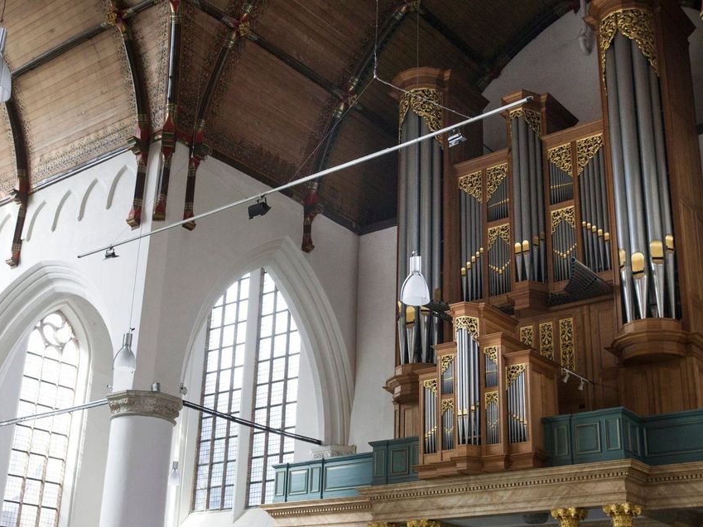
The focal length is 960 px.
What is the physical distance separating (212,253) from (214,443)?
7.45 m

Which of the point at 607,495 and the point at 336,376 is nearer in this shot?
the point at 607,495

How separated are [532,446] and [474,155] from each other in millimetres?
6565

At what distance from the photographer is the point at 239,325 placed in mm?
22782

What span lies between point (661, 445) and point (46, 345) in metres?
14.3

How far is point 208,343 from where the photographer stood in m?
23.0

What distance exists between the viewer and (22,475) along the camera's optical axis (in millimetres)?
20315

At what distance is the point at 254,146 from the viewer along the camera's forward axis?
1666cm

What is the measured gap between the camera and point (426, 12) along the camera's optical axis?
55.5ft

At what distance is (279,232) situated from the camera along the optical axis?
55.7ft

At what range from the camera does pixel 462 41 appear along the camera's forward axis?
17.7m

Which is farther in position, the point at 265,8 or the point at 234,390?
the point at 234,390

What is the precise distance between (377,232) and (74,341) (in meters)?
8.25

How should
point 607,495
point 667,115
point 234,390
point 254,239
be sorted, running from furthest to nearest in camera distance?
point 234,390, point 254,239, point 667,115, point 607,495

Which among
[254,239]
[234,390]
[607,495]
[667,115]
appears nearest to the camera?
[607,495]

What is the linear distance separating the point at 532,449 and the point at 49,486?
1259 cm

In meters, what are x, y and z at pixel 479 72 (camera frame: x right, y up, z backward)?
(2.44, 3.64, -18.22)

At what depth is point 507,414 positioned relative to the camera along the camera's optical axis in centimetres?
1241

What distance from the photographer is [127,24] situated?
15.5 meters

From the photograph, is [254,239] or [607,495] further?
[254,239]

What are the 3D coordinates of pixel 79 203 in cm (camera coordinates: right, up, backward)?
(-466, 102, -1644)

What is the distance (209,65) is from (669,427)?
8.98m

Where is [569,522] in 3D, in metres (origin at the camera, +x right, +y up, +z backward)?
(2.67, -3.18, -11.76)
